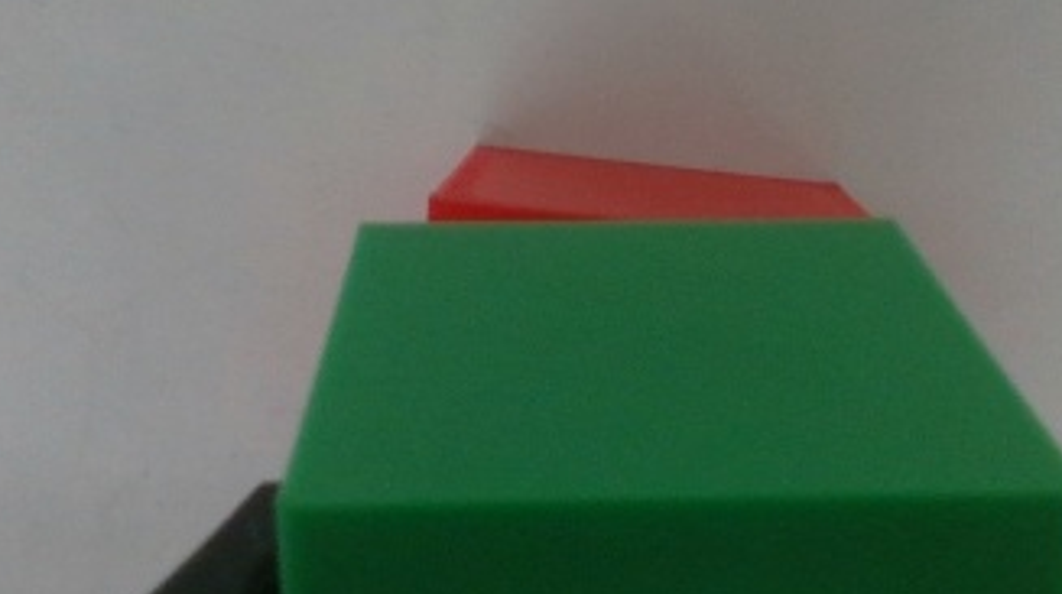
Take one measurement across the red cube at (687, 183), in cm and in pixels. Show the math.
Real span ~ 5.3 cm
Edges: (443, 183), (836, 183)
Span in the image = 836 - 443 = 393 px
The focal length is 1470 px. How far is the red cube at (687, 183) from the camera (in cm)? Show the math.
Distance from the camera = focal length * real span / span in the image = 1470 * 5.3 / 393 = 19.8 cm
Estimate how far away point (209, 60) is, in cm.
20.0
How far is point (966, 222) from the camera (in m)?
0.201
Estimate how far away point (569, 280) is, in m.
0.133
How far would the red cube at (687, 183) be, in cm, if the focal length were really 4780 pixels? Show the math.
Distance from the camera = focal length * real span / span in the image = 4780 * 5.3 / 393 = 64.5 cm
